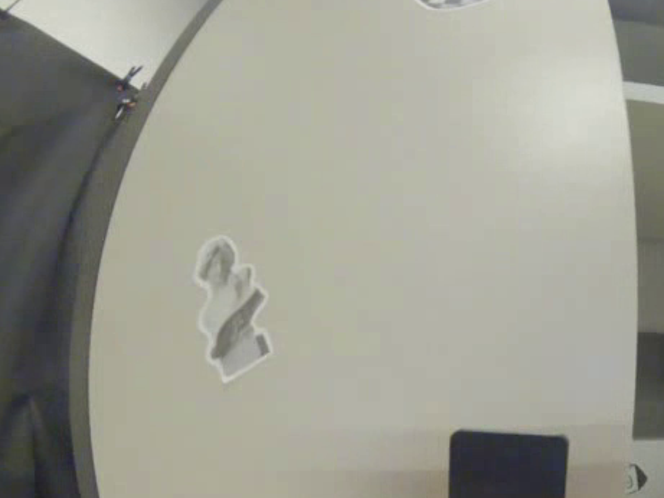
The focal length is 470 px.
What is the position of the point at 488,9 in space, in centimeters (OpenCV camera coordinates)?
(6.8, -15.6, 21.4)

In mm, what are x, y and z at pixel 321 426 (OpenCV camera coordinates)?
(-7, 72, 157)

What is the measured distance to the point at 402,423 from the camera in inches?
5.81

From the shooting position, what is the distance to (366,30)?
23.1 cm

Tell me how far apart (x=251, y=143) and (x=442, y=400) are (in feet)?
0.524

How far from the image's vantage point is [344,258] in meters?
0.178

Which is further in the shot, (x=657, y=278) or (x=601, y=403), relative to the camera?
(x=657, y=278)

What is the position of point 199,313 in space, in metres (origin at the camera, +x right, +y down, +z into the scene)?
(-0.059, 0.028, 0.193)

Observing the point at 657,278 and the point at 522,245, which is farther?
the point at 657,278

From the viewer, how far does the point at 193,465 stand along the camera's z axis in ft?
0.559

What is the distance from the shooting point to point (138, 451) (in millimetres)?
183

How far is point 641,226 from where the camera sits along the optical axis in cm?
34.7

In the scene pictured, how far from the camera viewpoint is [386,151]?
0.192 metres

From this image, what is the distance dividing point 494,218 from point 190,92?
202 mm

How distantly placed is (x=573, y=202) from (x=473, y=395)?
9.1 cm

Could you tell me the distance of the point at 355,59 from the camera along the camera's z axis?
0.729ft

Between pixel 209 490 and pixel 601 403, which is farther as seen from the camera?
pixel 209 490

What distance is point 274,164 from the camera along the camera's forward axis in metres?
0.208

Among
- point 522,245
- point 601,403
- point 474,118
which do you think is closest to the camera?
point 601,403

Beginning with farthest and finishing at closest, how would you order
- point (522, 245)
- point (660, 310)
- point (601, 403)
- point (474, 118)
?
point (660, 310) → point (474, 118) → point (522, 245) → point (601, 403)

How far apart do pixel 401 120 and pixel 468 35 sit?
0.071 meters

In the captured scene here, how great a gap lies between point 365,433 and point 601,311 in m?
0.099

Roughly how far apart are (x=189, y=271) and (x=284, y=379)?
73 mm
